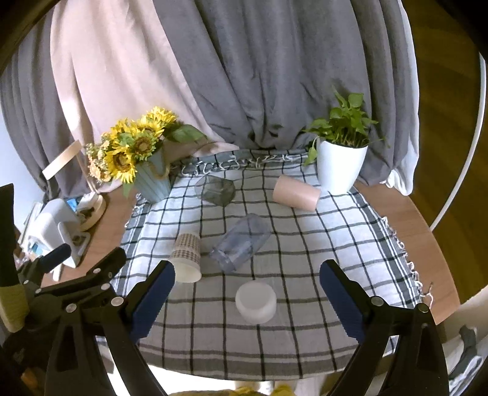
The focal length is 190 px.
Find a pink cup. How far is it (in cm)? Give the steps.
Pixel: (296, 193)
Opposite edges: (274, 187), (317, 201)
Size in pixels = √((317 - 274)² + (201 - 187)²) = 45 px
Actual size ≈ 10.7 cm
Distance = focal length · actual size / size in pixels = 190 · 10.7 / 45 = 45.2 cm
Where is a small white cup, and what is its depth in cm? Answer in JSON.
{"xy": [256, 301], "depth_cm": 25.5}
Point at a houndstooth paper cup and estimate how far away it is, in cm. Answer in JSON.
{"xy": [186, 258], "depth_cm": 32.2}
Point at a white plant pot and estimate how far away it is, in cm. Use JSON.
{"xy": [339, 166], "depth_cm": 41.4}
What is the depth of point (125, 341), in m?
0.04
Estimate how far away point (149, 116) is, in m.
0.42
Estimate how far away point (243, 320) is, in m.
0.29
